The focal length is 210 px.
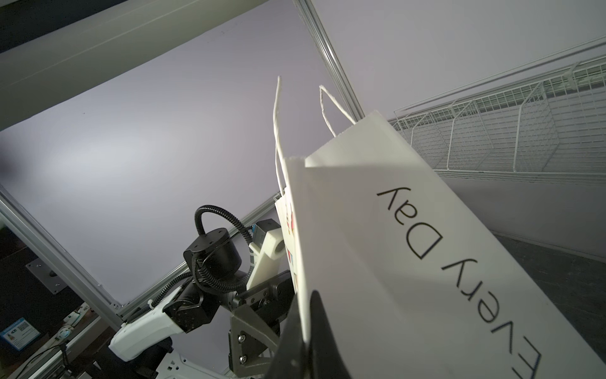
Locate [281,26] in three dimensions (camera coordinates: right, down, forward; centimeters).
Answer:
(-8.2, -51.6, 74.5)

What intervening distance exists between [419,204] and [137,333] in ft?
1.537

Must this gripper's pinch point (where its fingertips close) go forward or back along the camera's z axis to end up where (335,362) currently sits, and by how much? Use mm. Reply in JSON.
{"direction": "back", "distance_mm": 36}

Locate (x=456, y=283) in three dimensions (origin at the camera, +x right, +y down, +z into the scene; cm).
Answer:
(8.3, 5.1, 11.6)

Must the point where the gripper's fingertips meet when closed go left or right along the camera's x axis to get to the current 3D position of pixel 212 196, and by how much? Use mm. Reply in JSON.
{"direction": "left", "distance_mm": 308}

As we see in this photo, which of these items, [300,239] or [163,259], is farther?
[163,259]

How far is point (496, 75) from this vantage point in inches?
16.72

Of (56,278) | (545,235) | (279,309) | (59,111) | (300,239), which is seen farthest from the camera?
(56,278)

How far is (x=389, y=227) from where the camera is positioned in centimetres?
12.4

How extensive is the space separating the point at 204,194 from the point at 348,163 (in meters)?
0.673

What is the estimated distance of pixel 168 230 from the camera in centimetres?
67.6

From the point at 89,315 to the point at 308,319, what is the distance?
974 millimetres

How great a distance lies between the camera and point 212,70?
0.685 m

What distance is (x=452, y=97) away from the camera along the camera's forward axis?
520 millimetres

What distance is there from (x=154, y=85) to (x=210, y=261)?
1.983ft

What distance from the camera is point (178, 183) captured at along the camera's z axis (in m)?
0.675

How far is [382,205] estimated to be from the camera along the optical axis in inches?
5.06

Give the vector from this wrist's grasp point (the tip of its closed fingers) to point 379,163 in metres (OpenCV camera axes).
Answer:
(0.048, -0.063, 0.042)

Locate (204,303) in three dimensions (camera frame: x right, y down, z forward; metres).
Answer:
(-0.149, 0.165, 0.315)

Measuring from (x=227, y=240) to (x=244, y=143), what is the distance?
19.19 inches

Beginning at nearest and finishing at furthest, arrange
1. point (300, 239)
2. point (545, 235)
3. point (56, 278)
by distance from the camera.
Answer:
point (300, 239), point (545, 235), point (56, 278)

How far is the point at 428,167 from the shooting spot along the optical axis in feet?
0.456

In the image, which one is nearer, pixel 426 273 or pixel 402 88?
pixel 426 273

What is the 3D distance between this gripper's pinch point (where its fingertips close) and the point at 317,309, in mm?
17

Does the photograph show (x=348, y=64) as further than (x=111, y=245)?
Yes

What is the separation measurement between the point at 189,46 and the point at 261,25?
246mm

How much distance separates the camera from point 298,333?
69mm
